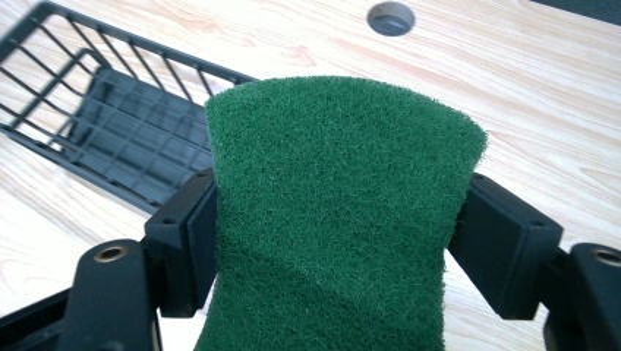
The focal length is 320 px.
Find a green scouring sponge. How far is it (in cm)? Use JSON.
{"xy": [346, 157], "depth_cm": 7.4}
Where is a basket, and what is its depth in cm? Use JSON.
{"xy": [106, 92], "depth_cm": 26.8}
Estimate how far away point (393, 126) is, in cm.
7.4
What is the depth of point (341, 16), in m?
0.338
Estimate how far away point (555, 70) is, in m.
0.302
